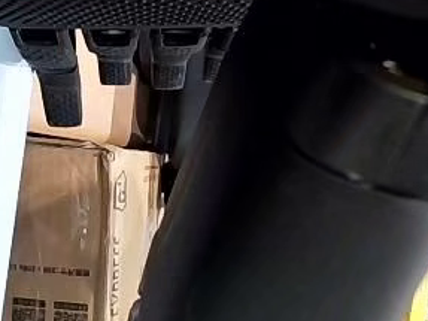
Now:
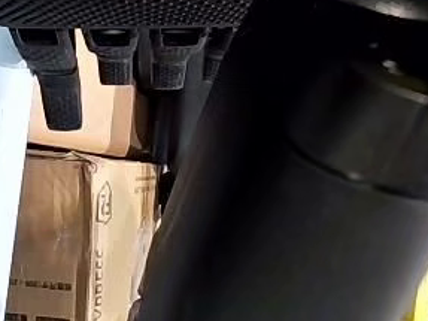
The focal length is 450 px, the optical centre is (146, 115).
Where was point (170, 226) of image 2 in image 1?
on the gripper
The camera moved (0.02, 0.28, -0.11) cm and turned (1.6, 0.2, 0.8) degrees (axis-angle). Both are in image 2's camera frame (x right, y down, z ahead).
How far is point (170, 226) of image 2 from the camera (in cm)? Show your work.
In image 1: it moves with the camera, so can't triangulate
Estimated depth ~ 8.4 cm
